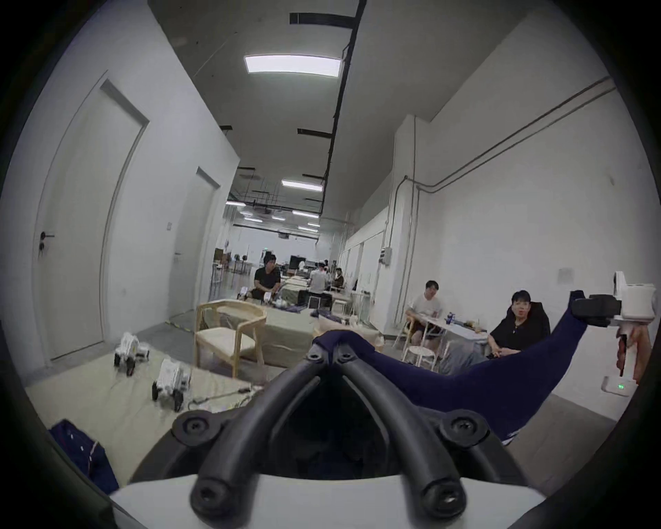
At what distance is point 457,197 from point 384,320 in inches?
106.43

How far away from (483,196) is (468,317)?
5.770 ft

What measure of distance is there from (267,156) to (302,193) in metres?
2.41

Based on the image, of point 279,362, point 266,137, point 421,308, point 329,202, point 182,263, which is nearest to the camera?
point 279,362

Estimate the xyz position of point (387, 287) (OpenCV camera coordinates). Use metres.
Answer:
(1.174, 0.468, 3.950)

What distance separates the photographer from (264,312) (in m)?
1.60

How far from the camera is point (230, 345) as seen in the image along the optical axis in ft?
4.32

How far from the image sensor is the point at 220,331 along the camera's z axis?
1526 millimetres

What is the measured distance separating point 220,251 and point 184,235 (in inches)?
160.27

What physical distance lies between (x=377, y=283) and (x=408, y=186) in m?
2.31

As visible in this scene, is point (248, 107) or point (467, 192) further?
point (248, 107)

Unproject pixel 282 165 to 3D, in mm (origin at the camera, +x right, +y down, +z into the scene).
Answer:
(-2084, -4318, 7619)

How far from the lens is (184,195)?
6.893 feet

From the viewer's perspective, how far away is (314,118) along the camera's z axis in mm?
4594

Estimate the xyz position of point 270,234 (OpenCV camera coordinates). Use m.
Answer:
(-2.497, -1.281, 7.814)

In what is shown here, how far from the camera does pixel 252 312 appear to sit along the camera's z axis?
168.3 centimetres

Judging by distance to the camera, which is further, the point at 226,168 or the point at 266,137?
the point at 266,137

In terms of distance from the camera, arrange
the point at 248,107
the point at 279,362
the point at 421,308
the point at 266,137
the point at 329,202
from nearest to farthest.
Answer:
1. the point at 279,362
2. the point at 421,308
3. the point at 248,107
4. the point at 266,137
5. the point at 329,202

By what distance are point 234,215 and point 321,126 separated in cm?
519.4

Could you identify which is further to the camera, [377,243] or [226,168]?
[377,243]

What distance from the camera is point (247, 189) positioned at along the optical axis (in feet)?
27.97

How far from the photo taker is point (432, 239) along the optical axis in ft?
11.65

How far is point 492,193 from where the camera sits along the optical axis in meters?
2.01
